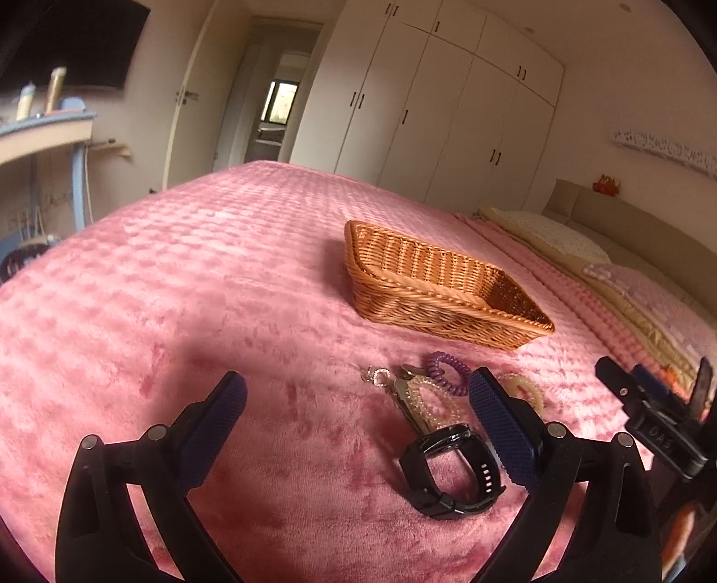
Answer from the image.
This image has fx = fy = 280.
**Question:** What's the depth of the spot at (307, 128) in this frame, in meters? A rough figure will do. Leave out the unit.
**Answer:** 1.8

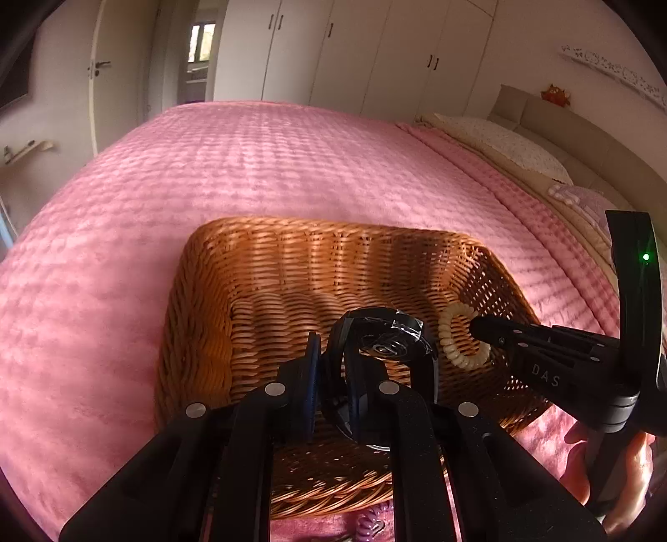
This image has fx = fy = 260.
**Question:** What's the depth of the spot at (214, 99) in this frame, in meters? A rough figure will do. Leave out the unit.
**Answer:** 1.4

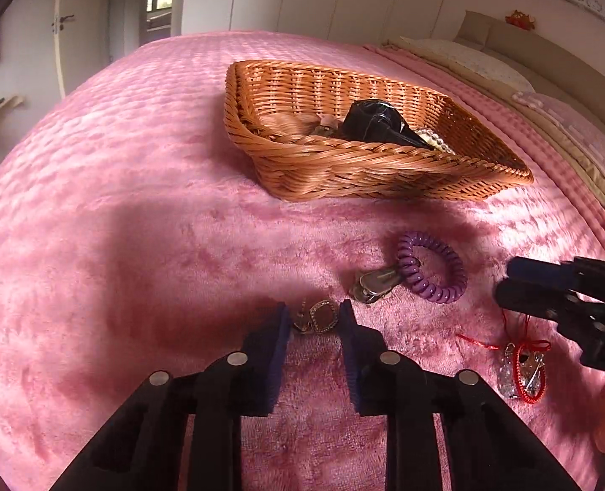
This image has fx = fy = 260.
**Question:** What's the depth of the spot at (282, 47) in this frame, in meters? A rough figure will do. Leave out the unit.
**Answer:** 0.6

